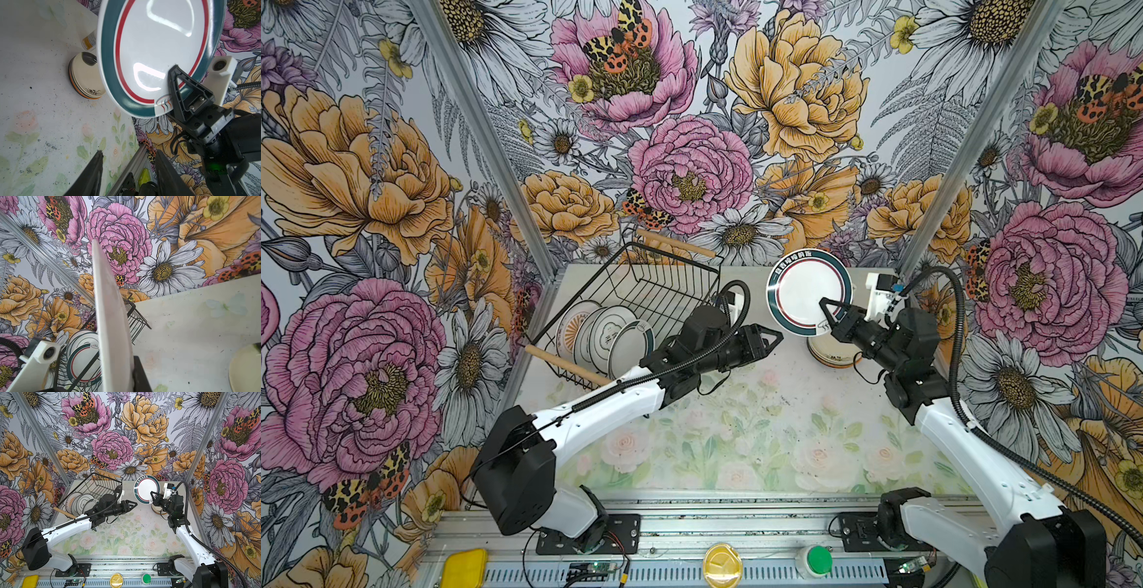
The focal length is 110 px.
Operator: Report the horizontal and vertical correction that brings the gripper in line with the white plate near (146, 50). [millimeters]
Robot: 22 millimeters right, 72 millimeters up.
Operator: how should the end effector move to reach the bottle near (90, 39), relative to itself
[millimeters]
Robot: 139 millimeters left, 74 millimeters up, 391 millimeters forward.
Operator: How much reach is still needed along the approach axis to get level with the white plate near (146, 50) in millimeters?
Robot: 81 millimeters.
